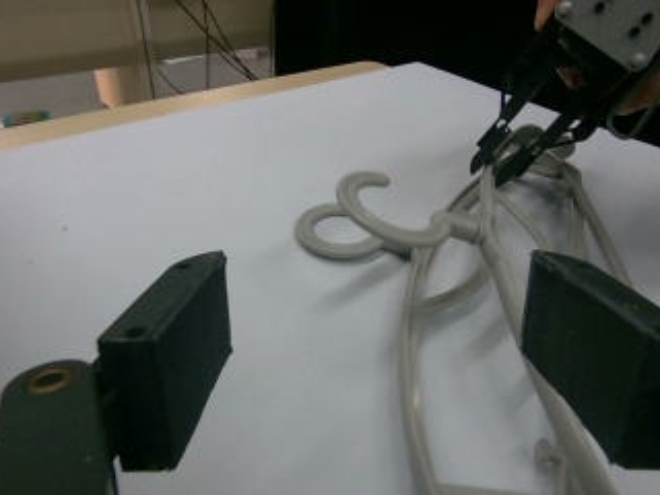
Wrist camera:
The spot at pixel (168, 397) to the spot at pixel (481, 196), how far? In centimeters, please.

29.3 centimeters

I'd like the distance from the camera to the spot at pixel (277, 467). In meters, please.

0.187 meters

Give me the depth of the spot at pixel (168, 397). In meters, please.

0.069 meters

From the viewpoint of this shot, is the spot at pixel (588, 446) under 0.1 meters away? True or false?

False

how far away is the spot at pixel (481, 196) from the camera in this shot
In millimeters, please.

323 millimeters

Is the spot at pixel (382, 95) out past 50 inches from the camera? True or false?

False

